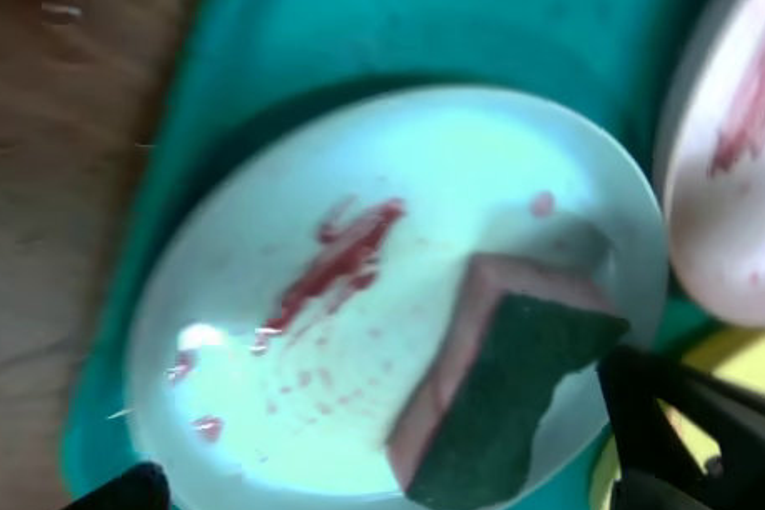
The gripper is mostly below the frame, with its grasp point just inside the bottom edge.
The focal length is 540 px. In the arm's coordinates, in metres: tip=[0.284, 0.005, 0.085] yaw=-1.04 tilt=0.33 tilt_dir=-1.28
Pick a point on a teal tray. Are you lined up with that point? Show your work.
Teal tray: pixel (285, 59)
Going straight down, the gripper lands at: (295, 267)
Error right in the image: about 0.003 m
Error up in the image: about 0.060 m
Image right, in the arm's axes = (cos(yaw), sin(yaw)) = (cos(-1.04), sin(-1.04)) = (0.506, -0.862)
Image up, in the arm's axes = (-sin(yaw), cos(yaw)) = (0.862, 0.506)
Move = error right * image right + error up * image up = 0.003 * (0.506, -0.862) + 0.060 * (0.862, 0.506) = (0.053, 0.028) m
New position = tip + move = (0.284, 0.005) + (0.053, 0.028) = (0.337, 0.033) m
Length of the move = sqrt(0.053^2 + 0.028^2) = 0.060 m
Lined up (within 0.02 m)? 0.060 >= 0.02, so no
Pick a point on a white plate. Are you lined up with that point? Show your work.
White plate: pixel (464, 149)
Going straight down, the gripper lands at: (295, 267)
Error right in the image: about 0.054 m
Error up in the image: about 0.033 m
Image right, in the arm's axes = (cos(yaw), sin(yaw)) = (cos(-1.04), sin(-1.04)) = (0.506, -0.862)
Image up, in the arm's axes = (-sin(yaw), cos(yaw)) = (0.862, 0.506)
Move = error right * image right + error up * image up = 0.054 * (0.506, -0.862) + 0.033 * (0.862, 0.506) = (0.056, -0.030) m
New position = tip + move = (0.284, 0.005) + (0.056, -0.030) = (0.340, -0.025) m
Length of the move = sqrt(0.056^2 + (-0.030)^2) = 0.064 m
Lined up (within 0.02 m)? 0.064 >= 0.02, so no
